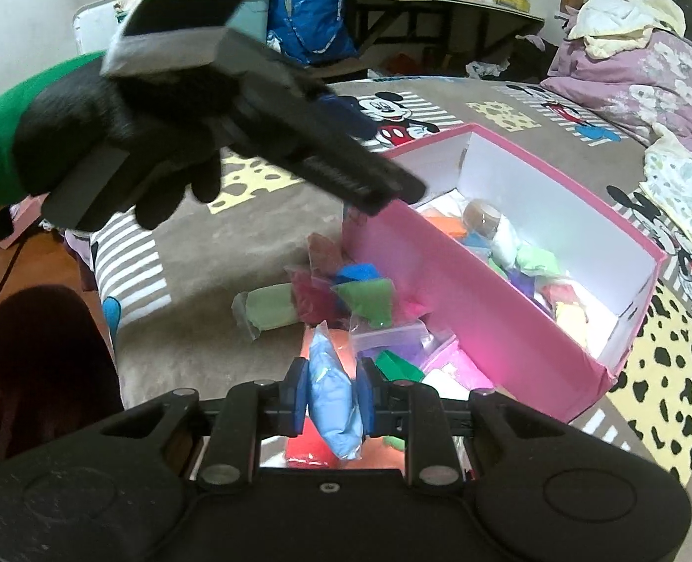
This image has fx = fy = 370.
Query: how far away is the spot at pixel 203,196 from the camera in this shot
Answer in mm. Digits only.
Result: 191
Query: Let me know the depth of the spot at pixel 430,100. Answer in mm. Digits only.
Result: 720
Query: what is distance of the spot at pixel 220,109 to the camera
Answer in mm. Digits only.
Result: 129
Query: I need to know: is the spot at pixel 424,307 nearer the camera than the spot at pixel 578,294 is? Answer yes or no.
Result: Yes.
